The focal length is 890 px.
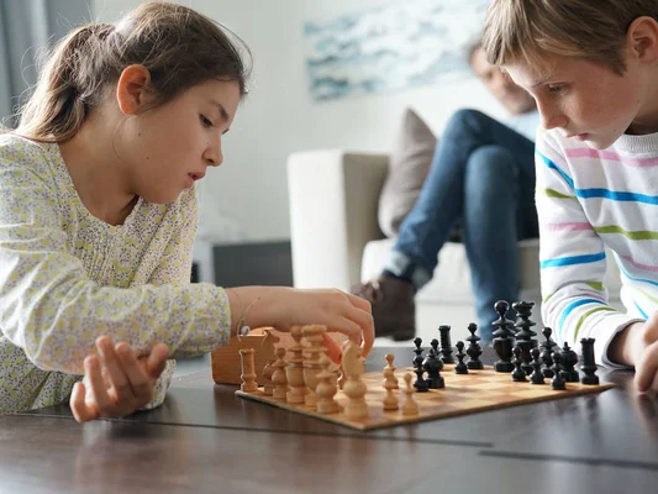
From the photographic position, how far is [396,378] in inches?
42.1

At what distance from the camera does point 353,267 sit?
3.71 m

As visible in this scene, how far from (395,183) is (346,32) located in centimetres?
186

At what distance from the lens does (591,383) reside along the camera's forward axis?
1061 millimetres

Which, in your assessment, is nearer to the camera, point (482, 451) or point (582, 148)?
point (482, 451)

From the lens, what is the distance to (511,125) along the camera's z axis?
3.87 meters

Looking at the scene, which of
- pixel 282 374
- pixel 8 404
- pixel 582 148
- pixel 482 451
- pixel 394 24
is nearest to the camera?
pixel 482 451

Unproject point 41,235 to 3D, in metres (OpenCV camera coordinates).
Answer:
(-0.35, -0.01, 1.07)

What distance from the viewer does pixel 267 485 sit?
0.69 metres

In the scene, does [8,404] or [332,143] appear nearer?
[8,404]

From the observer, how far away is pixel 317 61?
5336mm

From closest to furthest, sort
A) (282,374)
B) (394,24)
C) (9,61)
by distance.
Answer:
(282,374), (9,61), (394,24)

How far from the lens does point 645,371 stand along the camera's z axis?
1008mm

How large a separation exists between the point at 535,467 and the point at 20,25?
11.1 ft

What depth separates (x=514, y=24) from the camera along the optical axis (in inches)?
49.9

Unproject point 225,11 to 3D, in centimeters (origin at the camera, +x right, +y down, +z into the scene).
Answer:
(-68, -153, 578)

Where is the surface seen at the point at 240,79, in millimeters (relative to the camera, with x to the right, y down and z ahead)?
(-136, -256, 1360)

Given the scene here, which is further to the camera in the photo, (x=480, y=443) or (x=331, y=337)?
(x=331, y=337)

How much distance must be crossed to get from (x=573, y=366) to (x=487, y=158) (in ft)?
6.71

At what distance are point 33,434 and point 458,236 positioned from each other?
103 inches

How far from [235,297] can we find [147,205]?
40 cm

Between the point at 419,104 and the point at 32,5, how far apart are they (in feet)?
7.08

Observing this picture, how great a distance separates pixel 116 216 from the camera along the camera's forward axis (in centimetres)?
137
